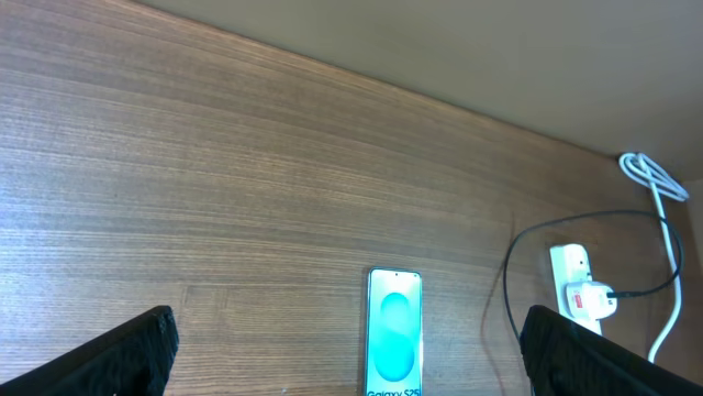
Given the gripper's current pointing direction, how far ahead of the fingertips is the phone? I need it in metres. Number only.
Answer: 0.238
Based on this wrist cam shot, is the phone left of where the TCP is now?
Answer: No.
